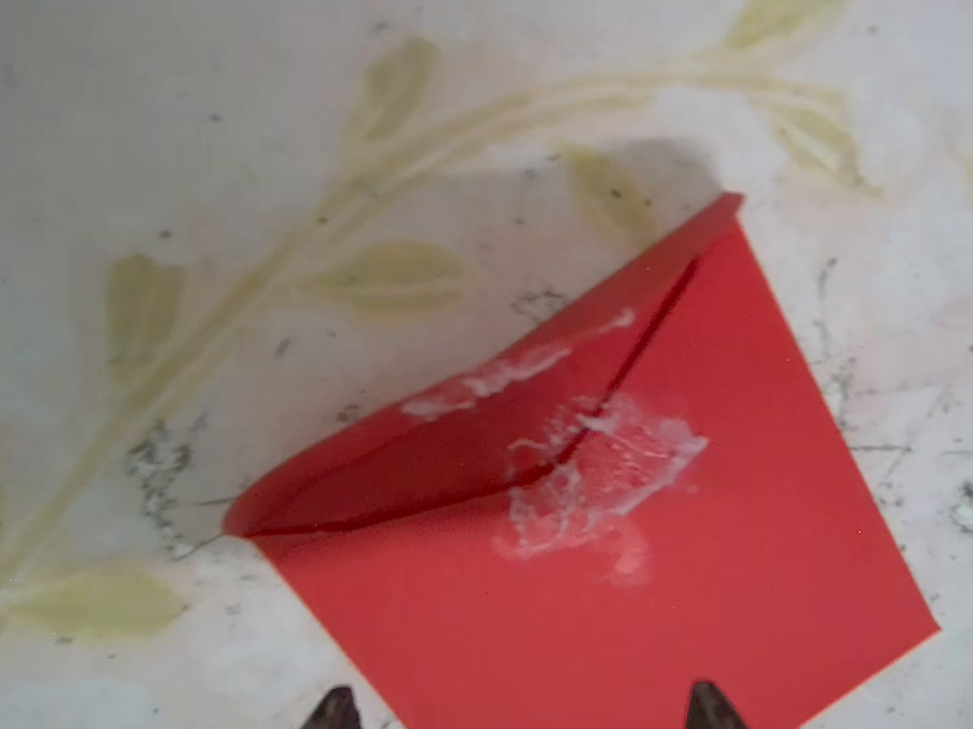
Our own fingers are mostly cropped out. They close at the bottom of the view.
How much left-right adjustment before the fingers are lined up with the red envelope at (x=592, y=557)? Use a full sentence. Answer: The lateral offset of the red envelope at (x=592, y=557) from the gripper fingertips is 0.014 metres to the right.
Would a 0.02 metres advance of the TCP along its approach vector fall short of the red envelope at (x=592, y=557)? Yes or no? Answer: yes
